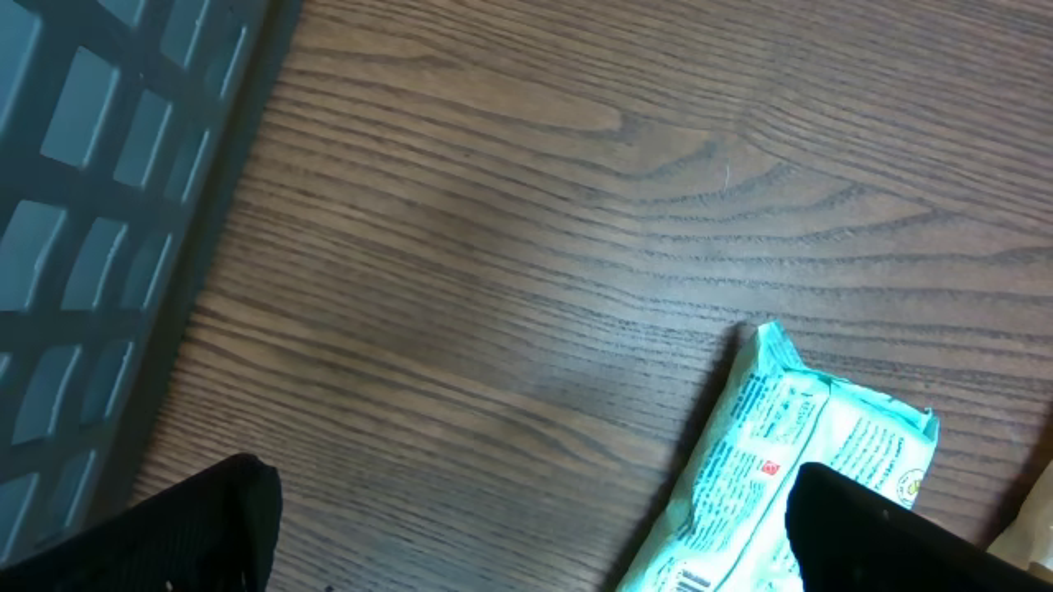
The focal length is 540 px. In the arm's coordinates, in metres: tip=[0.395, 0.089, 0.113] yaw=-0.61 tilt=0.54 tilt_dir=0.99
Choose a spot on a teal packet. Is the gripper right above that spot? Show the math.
Teal packet: at (795, 418)
Spot straight below the gripper: (529, 406)
Error right in the image ≈ 0.091 m
Error up in the image ≈ 0.000 m
Image right, in the arm's axes = (cos(yaw), sin(yaw)) = (cos(-0.61), sin(-0.61)) = (0.820, -0.573)
Image up, in the arm's axes = (-sin(yaw), cos(yaw)) = (0.573, 0.820)
Move = error right × image right + error up × image up = 0.091 × (0.820, -0.573) + 0.000 × (0.573, 0.820) = (0.075, -0.052) m
Target = tip + move = (0.395, 0.089) + (0.075, -0.052) = (0.470, 0.037) m
Length of the move = √(0.075² + (-0.052)²) = 0.091 m
Lined up (within 0.02 m)? 0.091 ≥ 0.02, so no
